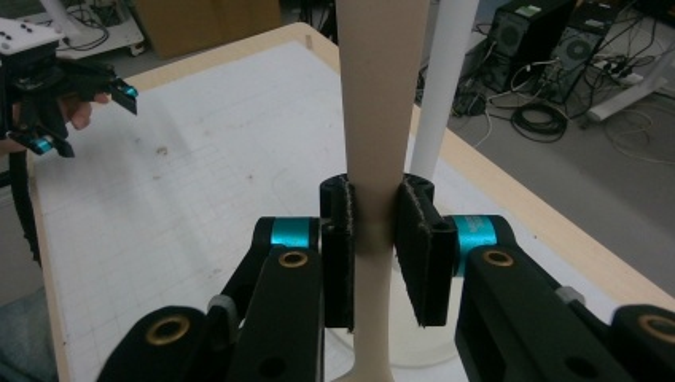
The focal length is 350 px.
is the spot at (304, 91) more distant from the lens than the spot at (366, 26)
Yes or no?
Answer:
Yes
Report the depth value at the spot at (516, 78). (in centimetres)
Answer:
157.7
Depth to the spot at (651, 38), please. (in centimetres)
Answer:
182.7
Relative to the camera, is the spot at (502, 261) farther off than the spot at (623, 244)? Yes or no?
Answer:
No
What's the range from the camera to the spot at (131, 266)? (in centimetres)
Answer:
40.6
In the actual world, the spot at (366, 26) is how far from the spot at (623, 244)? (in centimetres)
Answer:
144.7
